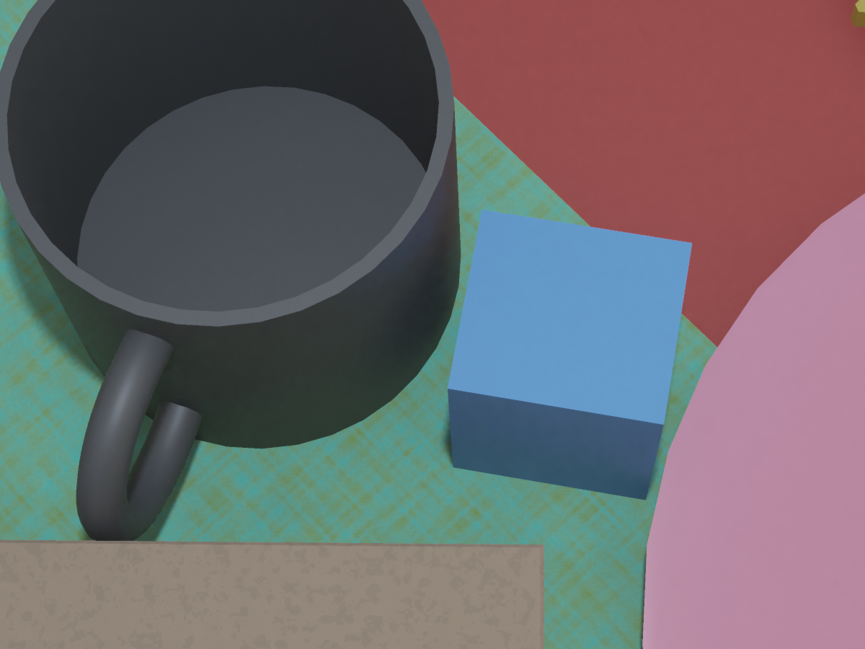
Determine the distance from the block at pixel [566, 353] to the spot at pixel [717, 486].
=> 55 mm
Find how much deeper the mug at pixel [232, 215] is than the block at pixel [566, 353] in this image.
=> 68 mm
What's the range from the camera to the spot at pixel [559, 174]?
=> 504 mm
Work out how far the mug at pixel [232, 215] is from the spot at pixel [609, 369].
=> 112 mm
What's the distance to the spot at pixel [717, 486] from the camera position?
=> 459 mm
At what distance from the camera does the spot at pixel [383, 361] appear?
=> 457 mm
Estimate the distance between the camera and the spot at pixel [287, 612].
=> 413 mm
